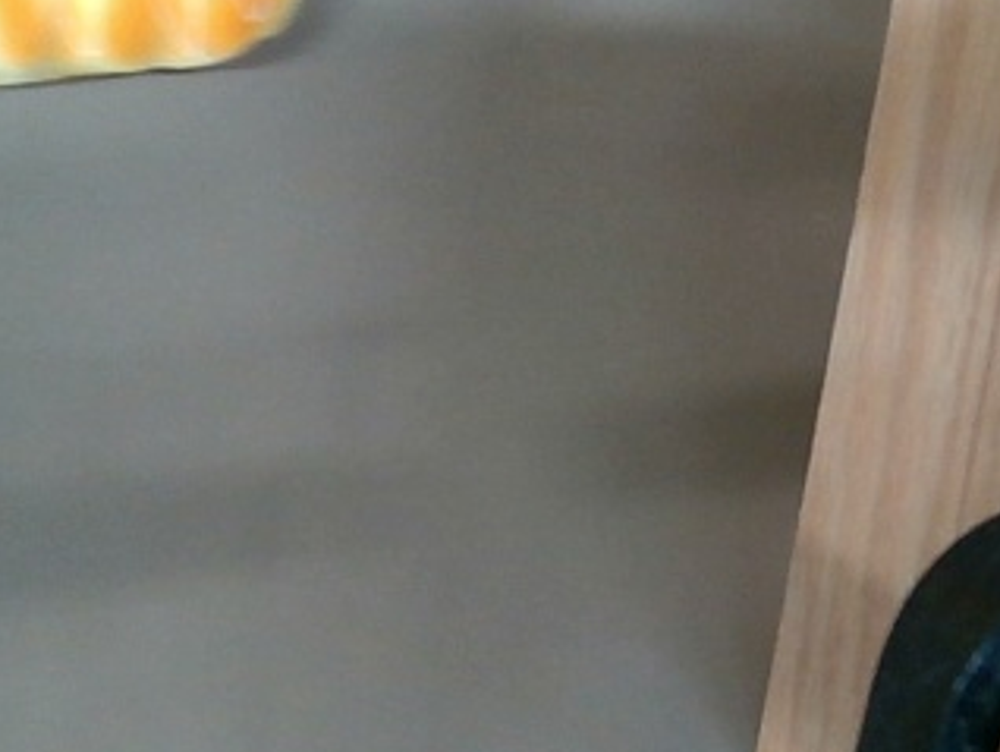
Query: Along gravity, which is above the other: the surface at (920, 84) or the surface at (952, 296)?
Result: surface at (952, 296)
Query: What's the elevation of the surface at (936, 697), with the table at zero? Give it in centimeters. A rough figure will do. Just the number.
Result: 25
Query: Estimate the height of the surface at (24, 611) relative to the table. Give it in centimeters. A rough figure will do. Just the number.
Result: 0
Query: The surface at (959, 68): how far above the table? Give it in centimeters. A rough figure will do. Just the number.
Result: 17
